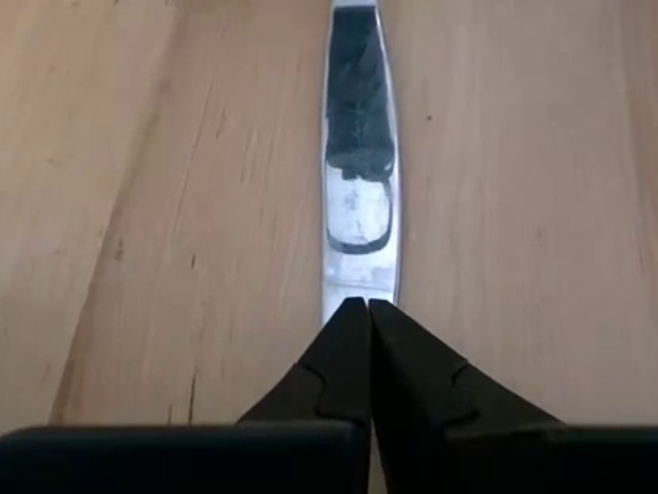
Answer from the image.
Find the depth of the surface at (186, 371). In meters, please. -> approximately 0.115 meters
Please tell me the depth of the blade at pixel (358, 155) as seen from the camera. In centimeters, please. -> approximately 12.3 centimeters
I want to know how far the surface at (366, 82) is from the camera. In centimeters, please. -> approximately 12.9 centimeters
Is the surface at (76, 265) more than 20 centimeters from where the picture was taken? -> no
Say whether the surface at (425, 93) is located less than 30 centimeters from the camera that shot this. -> yes
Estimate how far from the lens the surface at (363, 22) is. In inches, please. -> approximately 5.3 inches
